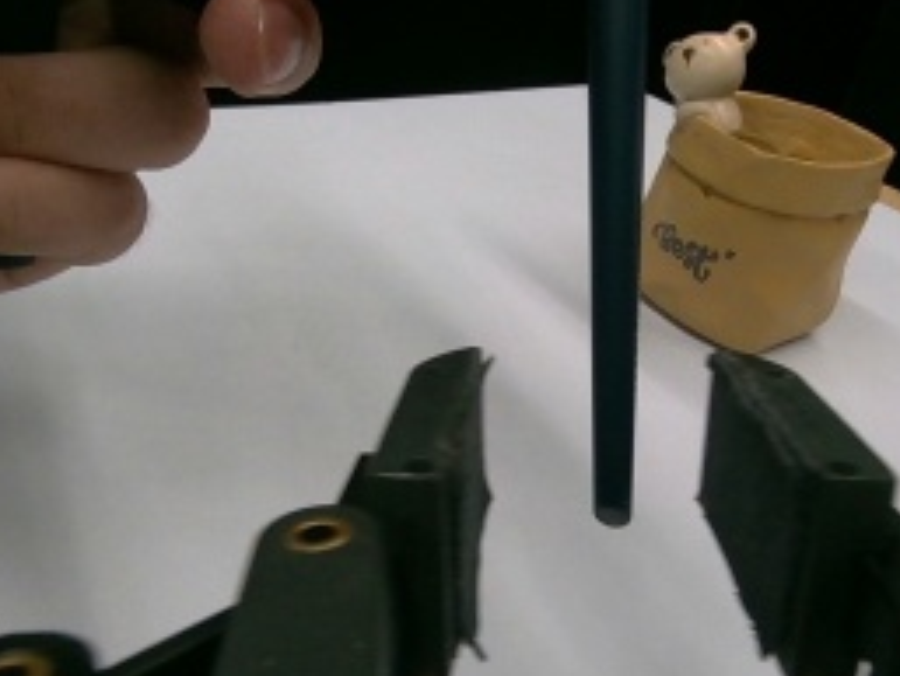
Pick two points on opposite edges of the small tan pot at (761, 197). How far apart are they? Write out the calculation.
Physical span ≈ 10.0 cm
Edges: (707, 336), (797, 104)
Span in the image = √((797 − 707)² + (336 − 104)²) = 249 px
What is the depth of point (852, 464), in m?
0.076
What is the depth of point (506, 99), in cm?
51.4
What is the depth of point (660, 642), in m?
0.179
